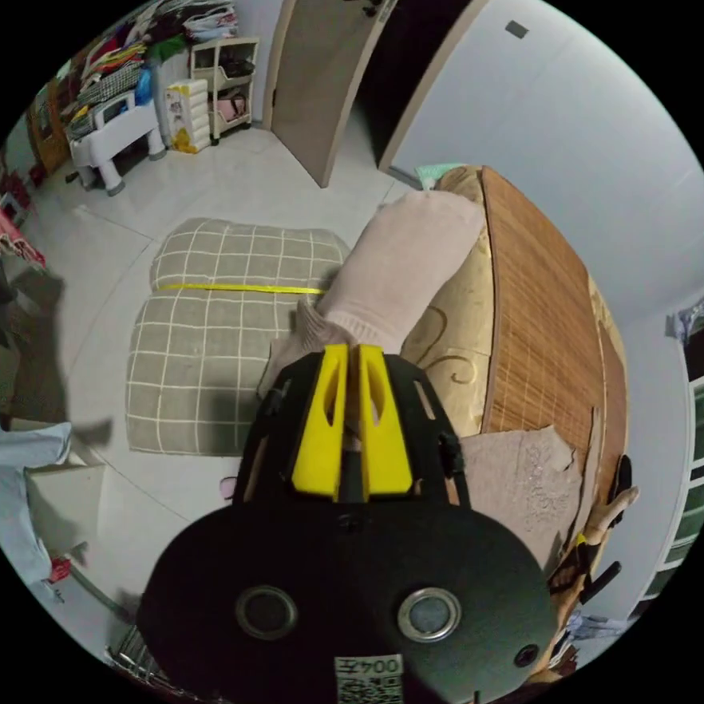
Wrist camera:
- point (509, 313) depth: 46.5 cm
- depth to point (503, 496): 32.0 cm
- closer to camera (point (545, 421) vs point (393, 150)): point (545, 421)
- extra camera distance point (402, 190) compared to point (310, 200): 30.4 cm
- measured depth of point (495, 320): 45.4 cm
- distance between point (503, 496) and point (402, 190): 204.1 cm
